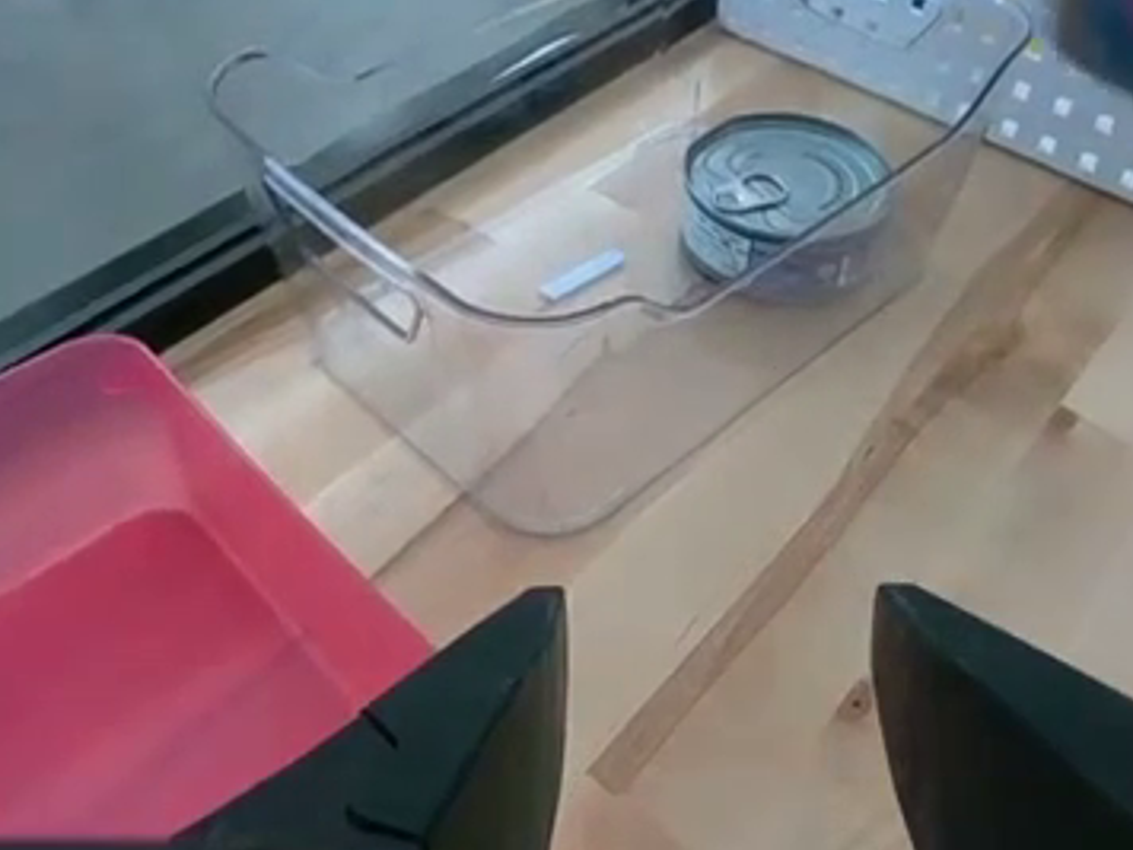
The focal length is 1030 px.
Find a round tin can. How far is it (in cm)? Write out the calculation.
Pixel: (784, 167)
Opposite edges: (689, 208), (889, 208)
Size in the image = 889 - 689 = 200 px
True size ~ 7.7 cm
Distance = focal length * true size / size in the image = 1030 * 7.7 / 200 = 39.7 cm
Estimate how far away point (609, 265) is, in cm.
42.7
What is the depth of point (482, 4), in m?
2.348
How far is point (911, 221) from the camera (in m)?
0.424
